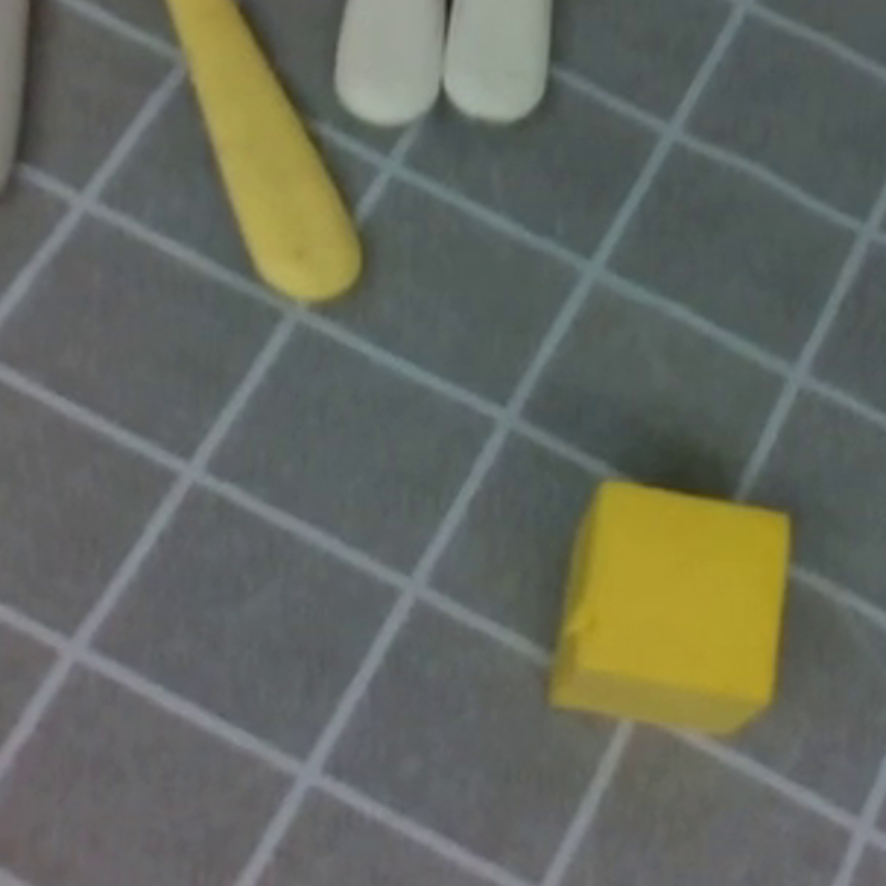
Determine the physical width of the yellow block at pixel (674,606). Answer in cm. Roughly is fine. Say it as you would aloud. Four centimetres.
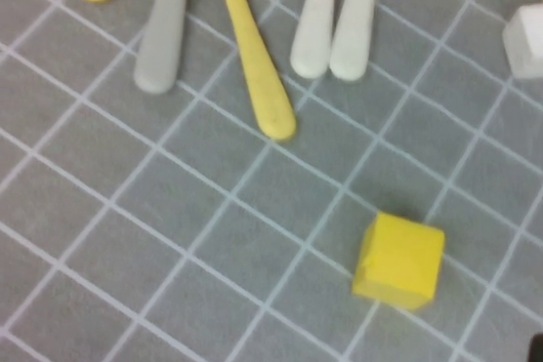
Determine the physical width of the yellow cube at pixel (401,259). Answer in cm. Roughly is fine. Say it as you would aloud. Four centimetres.
